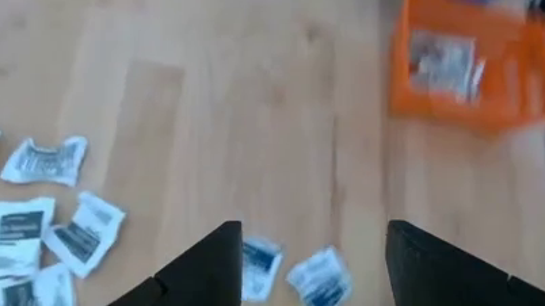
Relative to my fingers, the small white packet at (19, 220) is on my left.
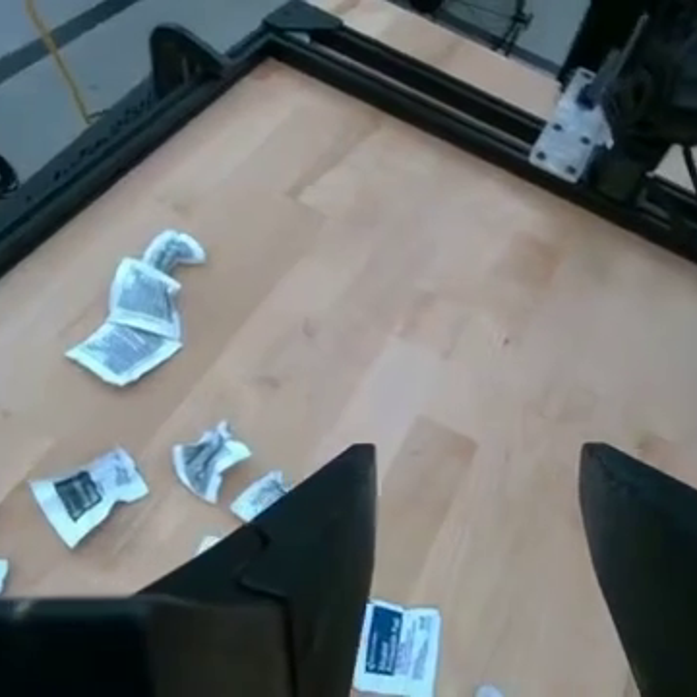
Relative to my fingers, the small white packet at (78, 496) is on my left.
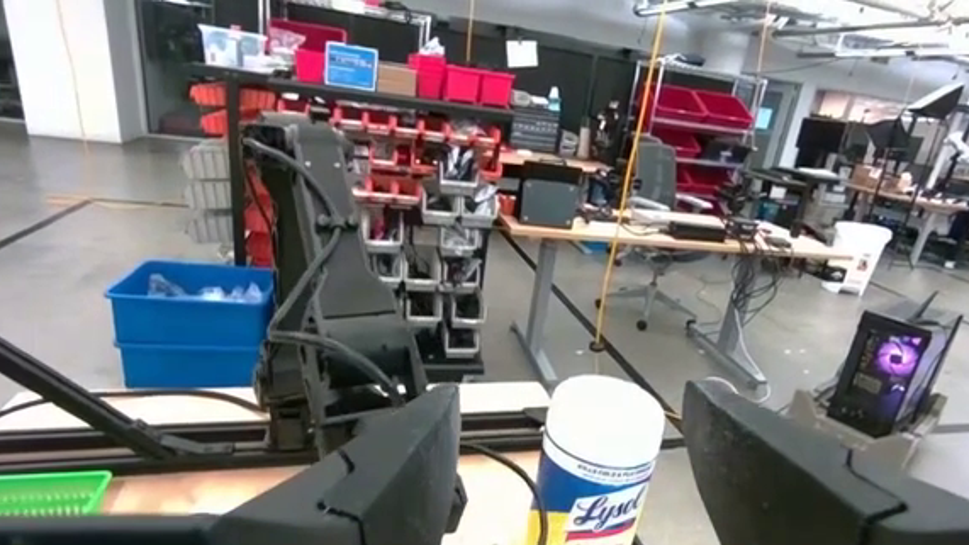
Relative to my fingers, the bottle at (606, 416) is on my right.
